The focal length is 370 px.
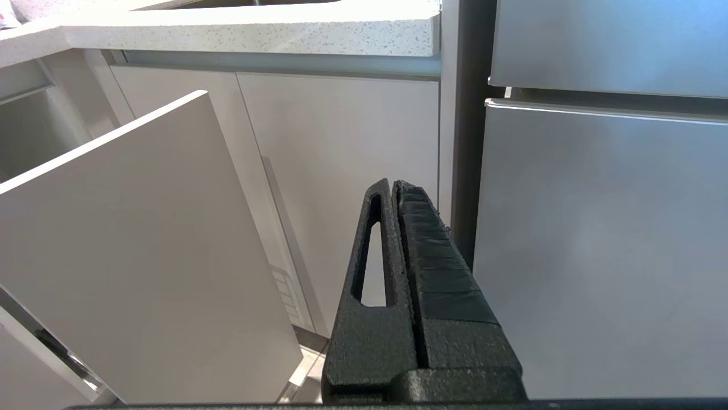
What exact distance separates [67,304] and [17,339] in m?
0.441

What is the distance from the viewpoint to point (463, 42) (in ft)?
1.345

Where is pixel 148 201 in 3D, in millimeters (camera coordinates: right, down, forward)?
(-273, -7, 458)

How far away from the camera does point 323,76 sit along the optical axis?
0.485 m

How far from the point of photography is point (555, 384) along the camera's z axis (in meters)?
0.475

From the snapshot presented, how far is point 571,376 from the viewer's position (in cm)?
45.4

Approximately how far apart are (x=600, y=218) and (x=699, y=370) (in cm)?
20.2

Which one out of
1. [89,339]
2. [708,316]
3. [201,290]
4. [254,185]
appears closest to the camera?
[708,316]

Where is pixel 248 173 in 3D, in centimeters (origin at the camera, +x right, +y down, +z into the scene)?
(-21.5, -6.2, 67.1)

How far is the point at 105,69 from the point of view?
66.8 cm

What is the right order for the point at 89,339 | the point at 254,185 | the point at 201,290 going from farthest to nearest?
the point at 254,185 > the point at 201,290 > the point at 89,339

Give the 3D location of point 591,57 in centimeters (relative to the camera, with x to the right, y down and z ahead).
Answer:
(17.3, -11.4, 27.6)

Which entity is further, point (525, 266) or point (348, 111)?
point (348, 111)

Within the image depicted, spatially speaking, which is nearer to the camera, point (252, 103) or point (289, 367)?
point (252, 103)

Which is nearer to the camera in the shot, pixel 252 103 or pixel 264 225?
pixel 252 103

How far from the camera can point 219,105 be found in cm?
59.8

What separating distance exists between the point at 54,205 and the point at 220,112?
0.968ft

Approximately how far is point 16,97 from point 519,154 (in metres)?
0.804

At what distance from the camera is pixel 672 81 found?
10.24 inches

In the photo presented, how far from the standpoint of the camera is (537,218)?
360 millimetres

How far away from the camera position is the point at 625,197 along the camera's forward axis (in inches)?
12.20

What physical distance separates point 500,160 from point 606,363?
0.278 meters

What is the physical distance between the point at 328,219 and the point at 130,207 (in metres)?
0.304
